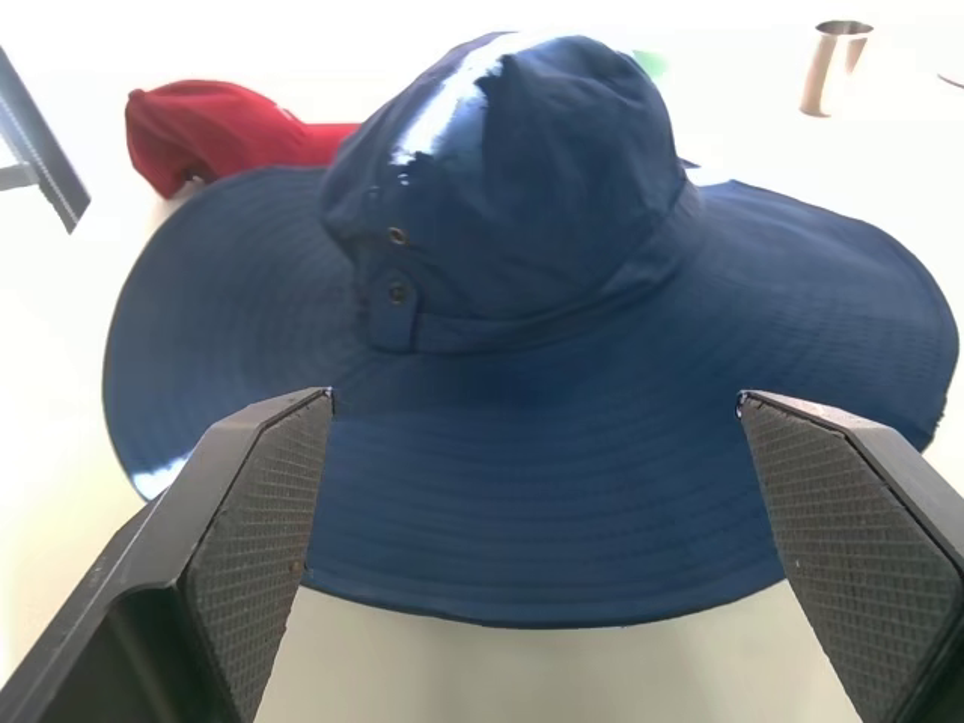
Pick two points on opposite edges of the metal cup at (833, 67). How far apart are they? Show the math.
True size ≈ 3.9 cm
Endpoints: (813, 59), (852, 75)
Apparent size = √((852 − 813)² + (75 − 59)²) = 42 px
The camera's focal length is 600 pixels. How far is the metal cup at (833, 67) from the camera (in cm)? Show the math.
Depth = focal length × true size ÷ apparent size = 600 × 3.9 ÷ 42 = 55.7 cm
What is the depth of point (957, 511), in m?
0.06
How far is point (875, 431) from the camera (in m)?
0.08
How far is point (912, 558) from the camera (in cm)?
6.3
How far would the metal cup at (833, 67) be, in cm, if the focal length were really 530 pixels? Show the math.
Depth = focal length × true size ÷ apparent size = 530 × 3.9 ÷ 42 = 49.2 cm
